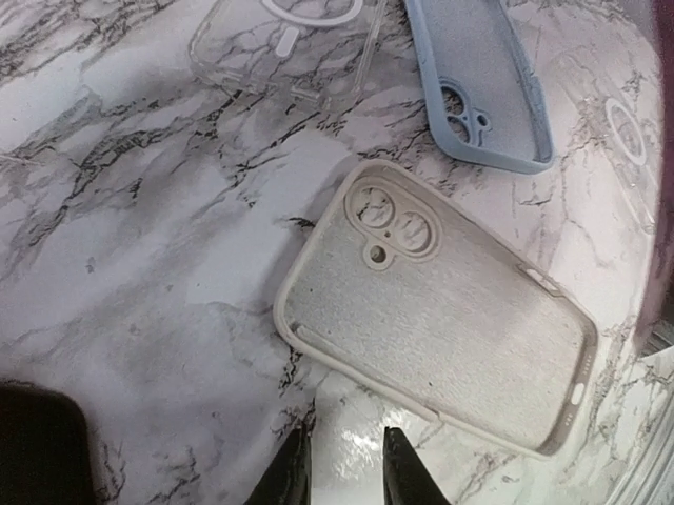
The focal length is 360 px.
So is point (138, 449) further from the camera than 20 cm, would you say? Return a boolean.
false
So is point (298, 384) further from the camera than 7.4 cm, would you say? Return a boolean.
true
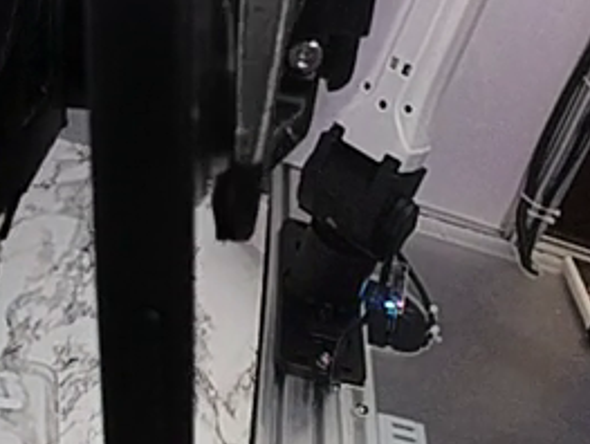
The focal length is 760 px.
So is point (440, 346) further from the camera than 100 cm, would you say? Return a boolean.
false
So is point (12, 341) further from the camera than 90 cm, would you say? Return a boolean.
false
